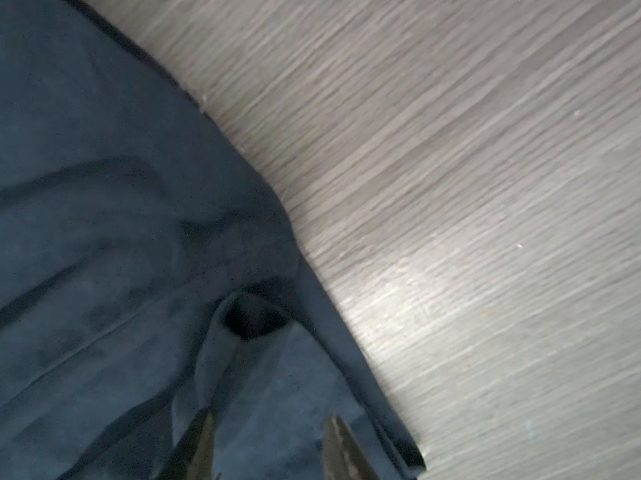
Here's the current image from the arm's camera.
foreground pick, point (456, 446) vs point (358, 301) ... Point (358, 301).
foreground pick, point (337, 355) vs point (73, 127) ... Point (73, 127).
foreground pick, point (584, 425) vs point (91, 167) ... Point (91, 167).
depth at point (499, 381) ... 5.6 inches.
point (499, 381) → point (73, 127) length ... 7.2 inches.
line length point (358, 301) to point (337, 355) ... 0.9 inches.
